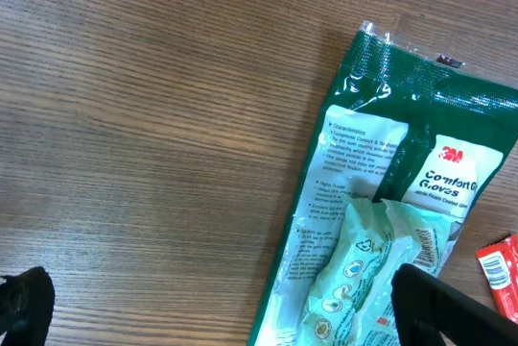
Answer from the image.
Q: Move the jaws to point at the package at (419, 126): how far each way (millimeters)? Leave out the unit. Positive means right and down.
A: [114, -16]
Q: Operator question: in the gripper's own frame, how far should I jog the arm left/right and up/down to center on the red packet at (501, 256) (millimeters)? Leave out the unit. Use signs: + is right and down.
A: [213, 92]
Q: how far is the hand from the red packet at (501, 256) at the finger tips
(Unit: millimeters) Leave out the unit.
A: 261
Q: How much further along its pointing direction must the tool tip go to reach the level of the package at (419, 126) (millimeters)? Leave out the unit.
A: 108
